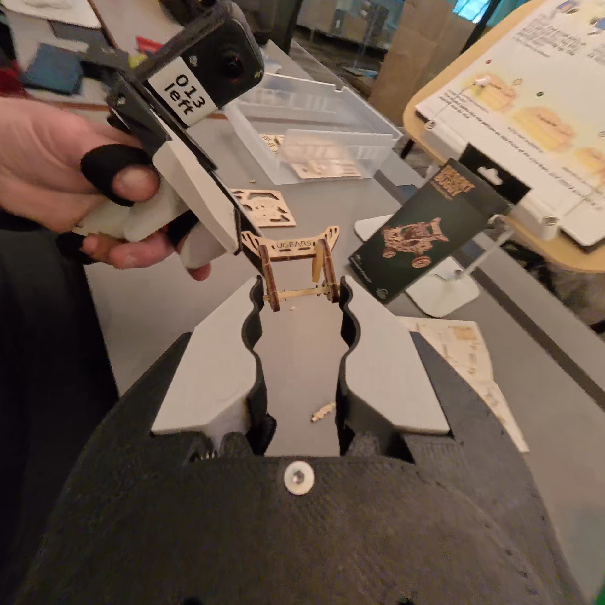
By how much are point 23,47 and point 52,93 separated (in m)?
0.177

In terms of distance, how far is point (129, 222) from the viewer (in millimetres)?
146

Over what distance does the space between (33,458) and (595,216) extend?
1.811 ft

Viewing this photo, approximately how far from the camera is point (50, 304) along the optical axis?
0.249 m

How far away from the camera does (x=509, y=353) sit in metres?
0.405

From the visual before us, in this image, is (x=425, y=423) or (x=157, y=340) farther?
(x=157, y=340)

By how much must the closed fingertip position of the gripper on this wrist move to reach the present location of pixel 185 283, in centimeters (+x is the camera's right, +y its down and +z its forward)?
(-14.1, -0.8, 15.2)

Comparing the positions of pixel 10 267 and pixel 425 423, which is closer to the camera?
pixel 425 423

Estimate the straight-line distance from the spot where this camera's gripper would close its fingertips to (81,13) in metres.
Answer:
1.002

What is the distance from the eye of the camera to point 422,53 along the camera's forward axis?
2533 millimetres

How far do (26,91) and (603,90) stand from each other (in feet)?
2.647

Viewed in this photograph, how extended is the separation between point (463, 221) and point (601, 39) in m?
0.263

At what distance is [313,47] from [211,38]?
528.9 centimetres

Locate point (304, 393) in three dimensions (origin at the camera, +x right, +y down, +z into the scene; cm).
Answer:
(0.2, 9.8, 27.3)

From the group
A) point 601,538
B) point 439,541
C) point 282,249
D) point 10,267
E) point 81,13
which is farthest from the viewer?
point 81,13

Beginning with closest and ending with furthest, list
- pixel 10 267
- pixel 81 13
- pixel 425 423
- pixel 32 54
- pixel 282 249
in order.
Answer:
pixel 425 423 < pixel 282 249 < pixel 10 267 < pixel 32 54 < pixel 81 13

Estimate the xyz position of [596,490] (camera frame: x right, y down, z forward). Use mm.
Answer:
(361, 231, 313)

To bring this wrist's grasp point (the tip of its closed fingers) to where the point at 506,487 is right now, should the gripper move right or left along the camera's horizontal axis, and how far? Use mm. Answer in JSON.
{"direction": "right", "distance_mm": 41}

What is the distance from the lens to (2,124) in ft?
0.444

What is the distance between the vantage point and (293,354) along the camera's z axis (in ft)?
0.968

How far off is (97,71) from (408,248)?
653mm

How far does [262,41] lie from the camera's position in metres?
0.907

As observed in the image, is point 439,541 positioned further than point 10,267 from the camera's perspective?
No

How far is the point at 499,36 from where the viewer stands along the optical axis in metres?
0.345

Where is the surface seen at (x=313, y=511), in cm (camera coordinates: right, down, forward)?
(0.2, 3.7, 4.5)

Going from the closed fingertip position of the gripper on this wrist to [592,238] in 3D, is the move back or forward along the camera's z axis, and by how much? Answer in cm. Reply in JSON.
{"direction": "forward", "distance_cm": 11.0}

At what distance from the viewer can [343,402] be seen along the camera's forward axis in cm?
7.7
